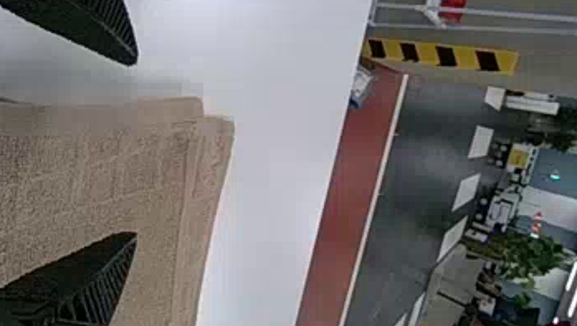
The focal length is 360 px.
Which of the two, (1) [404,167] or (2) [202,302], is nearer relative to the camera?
(2) [202,302]

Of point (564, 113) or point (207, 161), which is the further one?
point (564, 113)

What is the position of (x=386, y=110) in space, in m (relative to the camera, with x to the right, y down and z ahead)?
(0.750, -0.410, 2.772)

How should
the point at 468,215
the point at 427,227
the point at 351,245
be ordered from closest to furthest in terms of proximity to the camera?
the point at 351,245, the point at 427,227, the point at 468,215

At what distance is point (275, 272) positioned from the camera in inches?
17.15

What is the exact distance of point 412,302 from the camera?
215.69 inches

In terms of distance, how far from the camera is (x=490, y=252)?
770.0cm

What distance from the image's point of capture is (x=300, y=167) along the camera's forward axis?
0.411 meters

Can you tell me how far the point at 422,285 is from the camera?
5.747m

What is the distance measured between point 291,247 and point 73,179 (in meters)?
0.295

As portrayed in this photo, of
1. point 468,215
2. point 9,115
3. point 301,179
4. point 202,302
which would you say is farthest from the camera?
point 468,215

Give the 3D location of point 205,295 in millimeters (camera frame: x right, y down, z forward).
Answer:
(-79, 126, 343)

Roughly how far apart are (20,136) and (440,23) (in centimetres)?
182.1

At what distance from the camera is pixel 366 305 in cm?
375.7

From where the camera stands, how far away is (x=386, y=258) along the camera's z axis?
3.872 meters

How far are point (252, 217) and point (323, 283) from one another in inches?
103.69

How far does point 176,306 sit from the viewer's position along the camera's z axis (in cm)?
30.0

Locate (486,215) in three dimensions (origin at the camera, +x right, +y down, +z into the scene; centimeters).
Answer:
(454.4, 120.8, 837.9)

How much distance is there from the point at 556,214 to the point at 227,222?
13.777 m

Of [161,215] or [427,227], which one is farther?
[427,227]

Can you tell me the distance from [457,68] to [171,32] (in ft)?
6.198

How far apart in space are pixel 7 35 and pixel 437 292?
7.031 metres

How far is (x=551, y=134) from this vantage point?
11.561 meters
